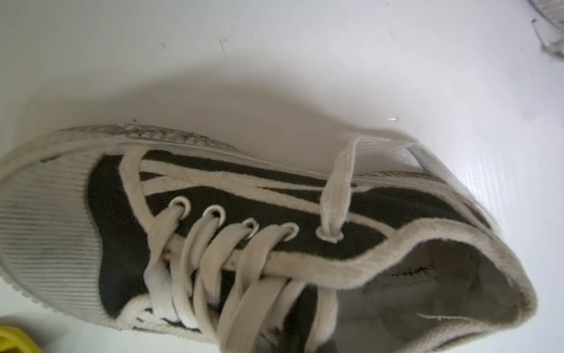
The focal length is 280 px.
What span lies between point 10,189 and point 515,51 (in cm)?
26.6

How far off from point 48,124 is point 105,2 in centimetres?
6.0

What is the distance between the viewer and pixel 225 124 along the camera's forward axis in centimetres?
14.9

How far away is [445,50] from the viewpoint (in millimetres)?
153

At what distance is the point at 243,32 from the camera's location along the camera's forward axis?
139mm

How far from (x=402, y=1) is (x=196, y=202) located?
0.472ft

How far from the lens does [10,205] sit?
0.116m

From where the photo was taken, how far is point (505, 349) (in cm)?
22.9

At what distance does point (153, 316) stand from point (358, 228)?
88mm

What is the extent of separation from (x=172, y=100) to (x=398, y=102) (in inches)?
4.93

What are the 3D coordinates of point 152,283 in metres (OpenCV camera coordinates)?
(-0.047, 0.037, 0.107)

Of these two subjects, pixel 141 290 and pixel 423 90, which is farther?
pixel 423 90

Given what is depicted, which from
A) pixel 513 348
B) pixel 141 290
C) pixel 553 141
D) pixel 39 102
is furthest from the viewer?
pixel 513 348

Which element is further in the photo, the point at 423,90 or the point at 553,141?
the point at 553,141

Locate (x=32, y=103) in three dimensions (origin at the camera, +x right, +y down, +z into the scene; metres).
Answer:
(-0.115, -0.032, 0.138)

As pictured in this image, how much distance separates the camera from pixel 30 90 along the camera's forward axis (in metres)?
0.137

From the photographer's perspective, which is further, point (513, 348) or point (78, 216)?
point (513, 348)

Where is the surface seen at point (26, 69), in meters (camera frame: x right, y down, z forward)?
(-0.115, -0.045, 0.135)

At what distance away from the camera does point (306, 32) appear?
14.2cm

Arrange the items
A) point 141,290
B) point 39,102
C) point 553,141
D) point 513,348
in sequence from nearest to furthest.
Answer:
point 141,290, point 39,102, point 553,141, point 513,348

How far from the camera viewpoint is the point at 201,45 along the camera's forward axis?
5.47 inches

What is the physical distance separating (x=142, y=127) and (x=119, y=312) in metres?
0.077

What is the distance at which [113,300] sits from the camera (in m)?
0.120
